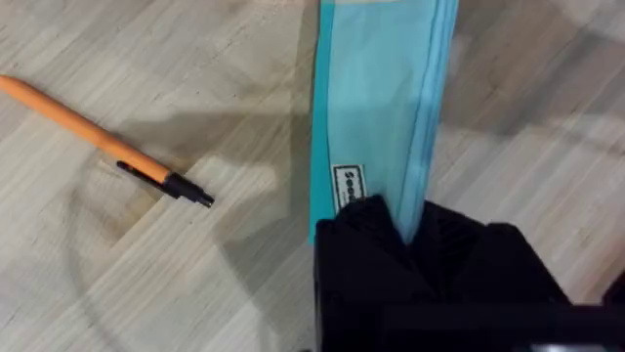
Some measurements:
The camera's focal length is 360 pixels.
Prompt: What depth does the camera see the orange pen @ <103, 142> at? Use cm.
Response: roughly 22 cm

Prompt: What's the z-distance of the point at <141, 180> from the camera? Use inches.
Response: roughly 9 in

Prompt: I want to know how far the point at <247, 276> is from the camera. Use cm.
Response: roughly 25 cm

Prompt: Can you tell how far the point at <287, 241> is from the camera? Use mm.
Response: roughly 252 mm

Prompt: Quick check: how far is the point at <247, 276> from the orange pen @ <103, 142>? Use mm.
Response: roughly 127 mm

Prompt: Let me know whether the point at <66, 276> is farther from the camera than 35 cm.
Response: no

